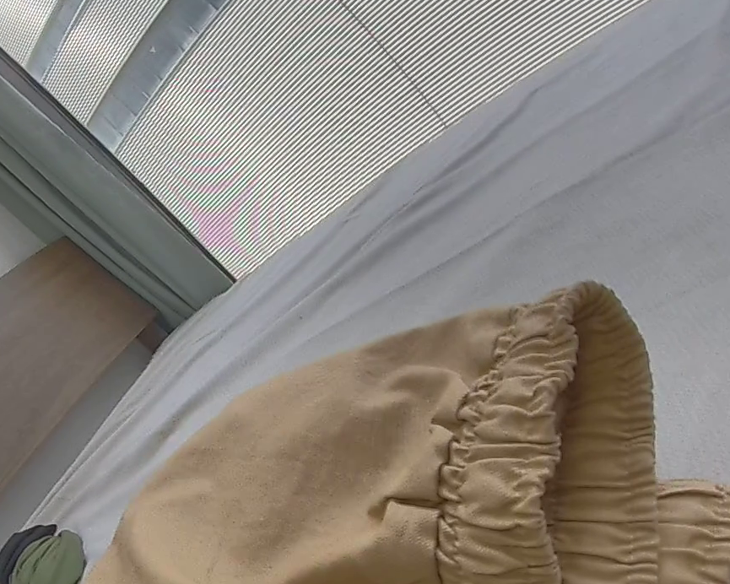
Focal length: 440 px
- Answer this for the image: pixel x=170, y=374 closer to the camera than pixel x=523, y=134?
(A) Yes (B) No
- (B) No
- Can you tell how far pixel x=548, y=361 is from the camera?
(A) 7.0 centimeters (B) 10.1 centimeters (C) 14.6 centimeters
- (B) 10.1 centimeters
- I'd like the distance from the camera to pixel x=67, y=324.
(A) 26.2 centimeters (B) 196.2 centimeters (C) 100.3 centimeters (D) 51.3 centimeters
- (C) 100.3 centimeters
